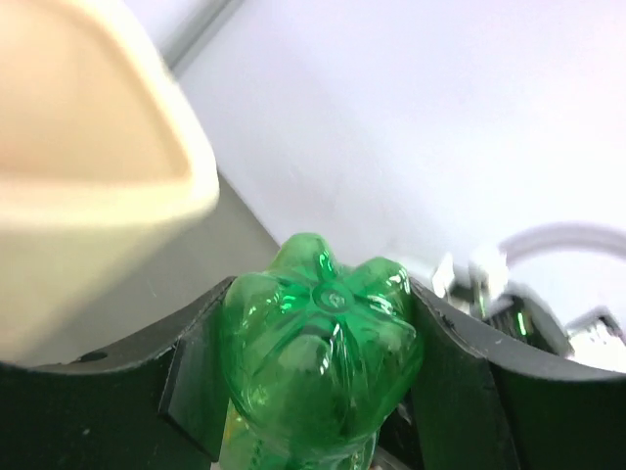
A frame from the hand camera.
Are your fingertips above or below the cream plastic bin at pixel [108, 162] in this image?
Below
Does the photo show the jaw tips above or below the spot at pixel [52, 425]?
Above
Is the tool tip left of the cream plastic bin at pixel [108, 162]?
No
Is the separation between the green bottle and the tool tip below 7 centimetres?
Yes
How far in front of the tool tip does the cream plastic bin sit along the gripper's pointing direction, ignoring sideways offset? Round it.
17 centimetres
